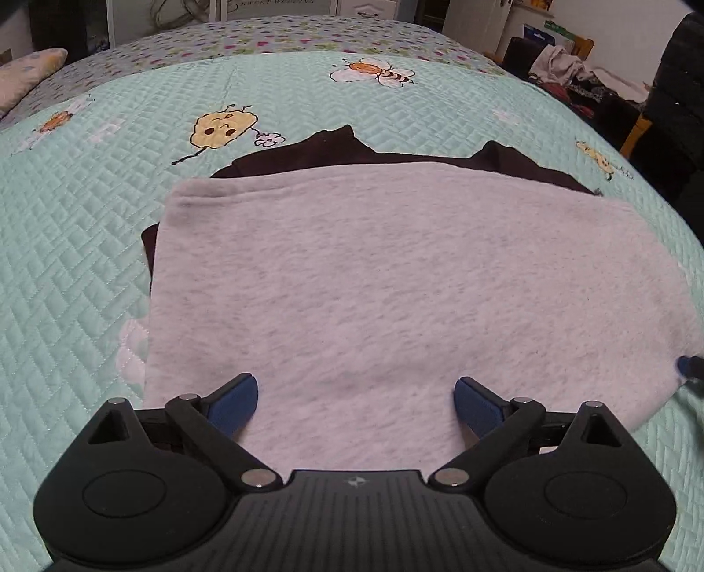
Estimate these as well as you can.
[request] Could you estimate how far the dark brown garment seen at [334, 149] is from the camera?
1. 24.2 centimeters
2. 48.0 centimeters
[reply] 1. 24.2 centimeters
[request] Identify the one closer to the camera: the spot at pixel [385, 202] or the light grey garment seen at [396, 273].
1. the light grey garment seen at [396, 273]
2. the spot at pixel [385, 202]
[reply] 1. the light grey garment seen at [396, 273]
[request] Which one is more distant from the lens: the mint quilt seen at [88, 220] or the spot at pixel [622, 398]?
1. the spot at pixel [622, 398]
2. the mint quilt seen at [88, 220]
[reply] 2. the mint quilt seen at [88, 220]
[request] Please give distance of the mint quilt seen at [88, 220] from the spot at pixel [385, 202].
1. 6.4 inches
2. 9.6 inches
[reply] 2. 9.6 inches
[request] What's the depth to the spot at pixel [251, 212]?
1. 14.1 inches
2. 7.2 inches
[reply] 2. 7.2 inches
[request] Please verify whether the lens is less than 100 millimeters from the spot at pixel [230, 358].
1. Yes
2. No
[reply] 2. No
